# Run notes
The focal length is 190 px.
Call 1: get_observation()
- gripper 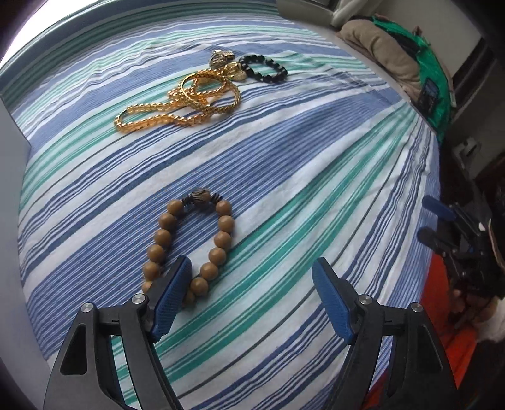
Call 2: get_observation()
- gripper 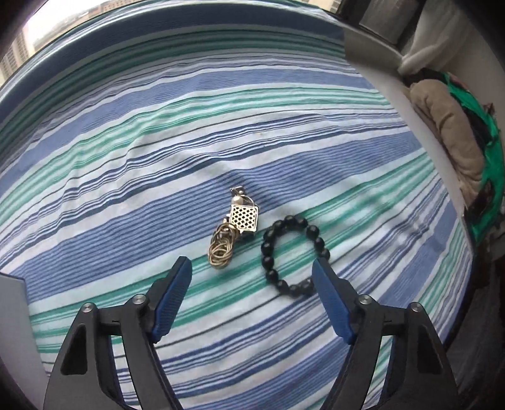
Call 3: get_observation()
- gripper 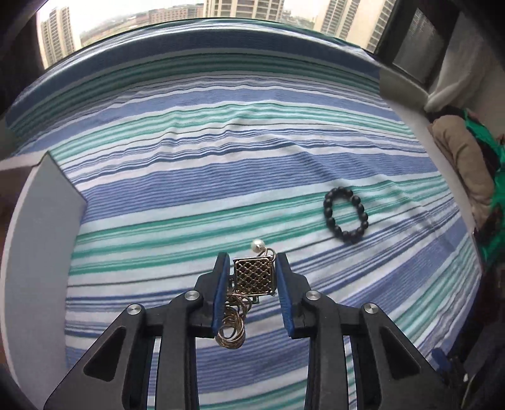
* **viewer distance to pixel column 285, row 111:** 31.7 cm
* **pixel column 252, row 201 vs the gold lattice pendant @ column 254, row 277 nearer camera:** The gold lattice pendant @ column 254, row 277
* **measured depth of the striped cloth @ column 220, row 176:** 22.5 cm
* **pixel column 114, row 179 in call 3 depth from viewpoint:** 20.2 cm
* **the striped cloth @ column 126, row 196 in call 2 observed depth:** 16.0 cm
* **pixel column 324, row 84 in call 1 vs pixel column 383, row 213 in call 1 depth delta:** 7.7 cm
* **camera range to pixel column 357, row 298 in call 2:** 6.9 cm
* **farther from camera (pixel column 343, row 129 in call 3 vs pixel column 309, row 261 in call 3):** Pixel column 343, row 129 in call 3
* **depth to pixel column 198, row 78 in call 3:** 35.5 cm
